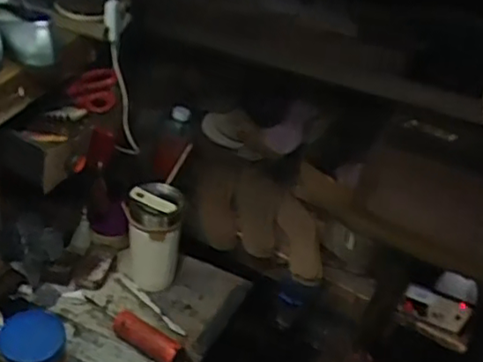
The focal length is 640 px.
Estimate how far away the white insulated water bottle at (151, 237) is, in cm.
100.2
